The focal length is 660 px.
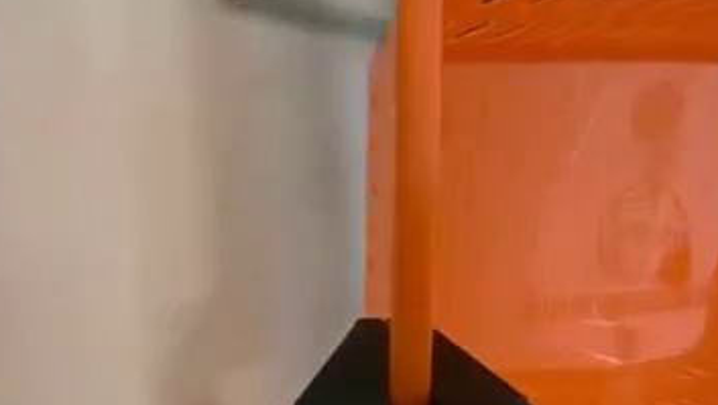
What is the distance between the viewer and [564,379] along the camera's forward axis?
194mm

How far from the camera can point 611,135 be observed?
19.3cm

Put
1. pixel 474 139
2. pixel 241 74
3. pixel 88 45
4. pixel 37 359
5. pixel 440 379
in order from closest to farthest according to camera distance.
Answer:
1. pixel 440 379
2. pixel 474 139
3. pixel 37 359
4. pixel 88 45
5. pixel 241 74

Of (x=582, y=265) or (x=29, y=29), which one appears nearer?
(x=582, y=265)

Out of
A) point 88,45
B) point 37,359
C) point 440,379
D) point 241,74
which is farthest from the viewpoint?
point 241,74

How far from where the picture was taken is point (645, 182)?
19.8cm

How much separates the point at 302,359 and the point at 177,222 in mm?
125

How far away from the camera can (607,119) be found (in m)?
0.19

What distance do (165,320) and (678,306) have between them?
0.26m

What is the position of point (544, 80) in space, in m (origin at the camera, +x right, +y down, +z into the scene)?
(0.050, -0.033, 0.185)

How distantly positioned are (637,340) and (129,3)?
0.33m

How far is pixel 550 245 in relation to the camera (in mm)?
190

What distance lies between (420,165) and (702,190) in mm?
155

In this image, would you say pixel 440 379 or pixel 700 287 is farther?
pixel 700 287

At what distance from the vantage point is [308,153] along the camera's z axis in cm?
48.4

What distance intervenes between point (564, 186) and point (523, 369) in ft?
0.17

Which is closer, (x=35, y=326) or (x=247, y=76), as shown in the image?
(x=35, y=326)

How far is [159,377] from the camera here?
1.131ft

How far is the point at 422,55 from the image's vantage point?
0.08 m

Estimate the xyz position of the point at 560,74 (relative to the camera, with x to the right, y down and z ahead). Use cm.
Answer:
(5.4, -3.4, 18.6)

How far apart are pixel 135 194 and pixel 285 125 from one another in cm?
14.1

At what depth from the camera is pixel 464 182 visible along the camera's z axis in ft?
0.59

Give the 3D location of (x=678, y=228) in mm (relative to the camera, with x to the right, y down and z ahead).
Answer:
(94, 8, 202)
